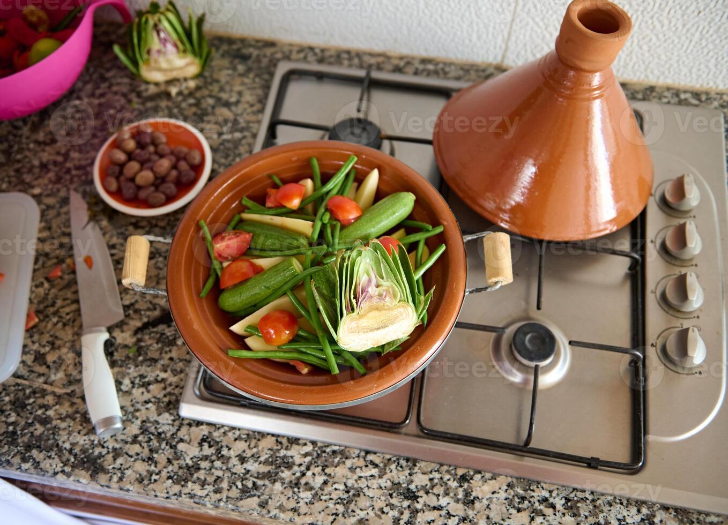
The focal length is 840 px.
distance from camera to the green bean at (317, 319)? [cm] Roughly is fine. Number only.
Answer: 78
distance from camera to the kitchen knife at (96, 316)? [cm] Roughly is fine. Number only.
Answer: 88
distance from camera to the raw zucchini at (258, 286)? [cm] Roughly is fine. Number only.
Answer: 80
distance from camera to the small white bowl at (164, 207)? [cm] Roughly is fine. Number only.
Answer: 93
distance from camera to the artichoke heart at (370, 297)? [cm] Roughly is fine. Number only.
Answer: 75
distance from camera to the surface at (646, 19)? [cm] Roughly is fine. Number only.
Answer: 95
